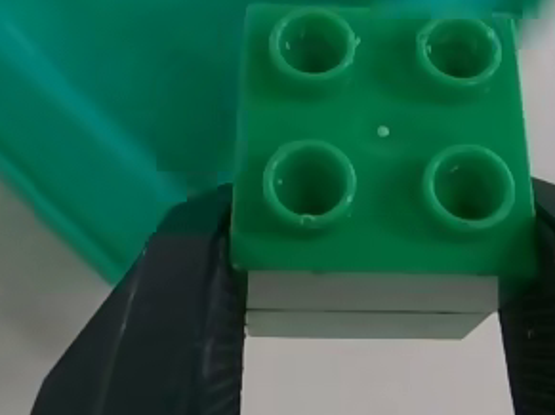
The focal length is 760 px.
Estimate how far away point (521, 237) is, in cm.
8.0
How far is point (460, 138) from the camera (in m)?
0.085
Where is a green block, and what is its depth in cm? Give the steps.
Location: (382, 170)
Opposite edges: (236, 136), (524, 145)
Size in the image = √((524 − 236)² + (145 − 136)²) = 288 px
Actual size ≈ 3.2 cm
Depth = focal length × actual size ÷ size in the image = 760 × 3.2 ÷ 288 = 8.4 cm
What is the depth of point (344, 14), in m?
0.091
